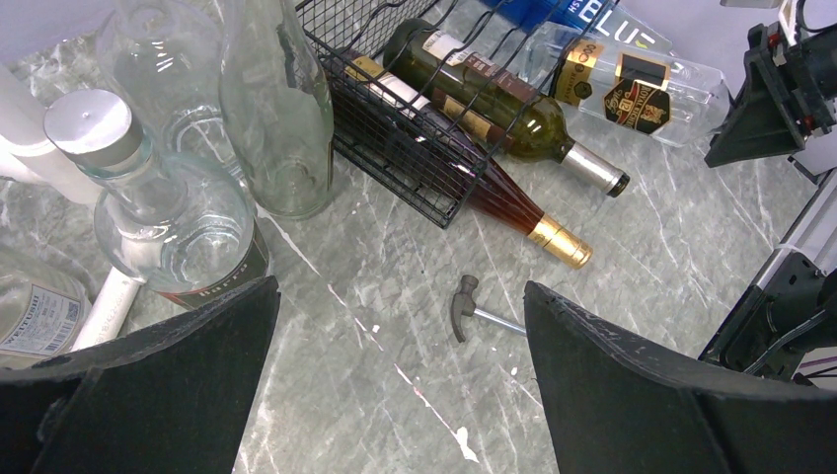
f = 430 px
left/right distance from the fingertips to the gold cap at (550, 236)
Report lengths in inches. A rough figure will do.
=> Right 5 in.
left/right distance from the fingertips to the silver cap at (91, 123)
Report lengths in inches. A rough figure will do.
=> Left 5 in.
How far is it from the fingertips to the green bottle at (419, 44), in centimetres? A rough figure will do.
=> 37 cm.
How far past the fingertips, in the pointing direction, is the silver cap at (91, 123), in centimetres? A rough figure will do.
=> 7 cm.
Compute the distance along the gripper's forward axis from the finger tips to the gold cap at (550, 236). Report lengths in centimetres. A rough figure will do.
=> 19 cm.
